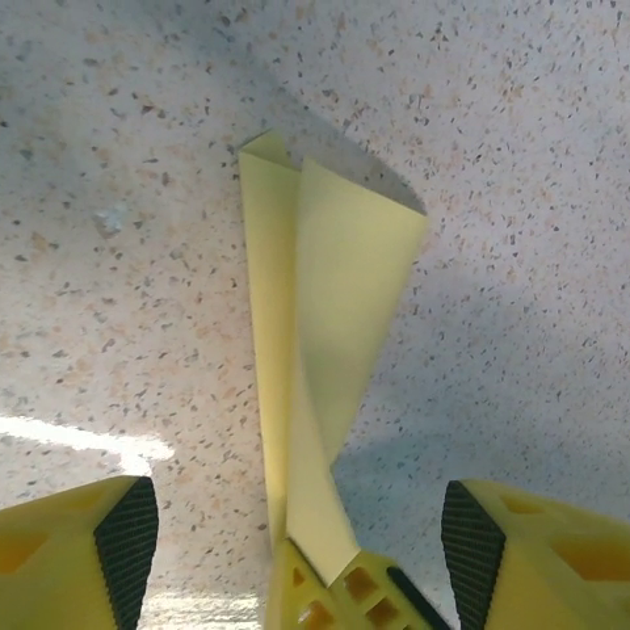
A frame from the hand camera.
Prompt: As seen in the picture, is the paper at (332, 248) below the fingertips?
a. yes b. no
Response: b

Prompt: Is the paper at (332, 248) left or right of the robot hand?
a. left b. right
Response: b

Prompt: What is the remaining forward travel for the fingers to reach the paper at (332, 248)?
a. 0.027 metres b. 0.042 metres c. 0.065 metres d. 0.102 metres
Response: d

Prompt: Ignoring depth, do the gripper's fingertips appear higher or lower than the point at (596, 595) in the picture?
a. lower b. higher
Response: b

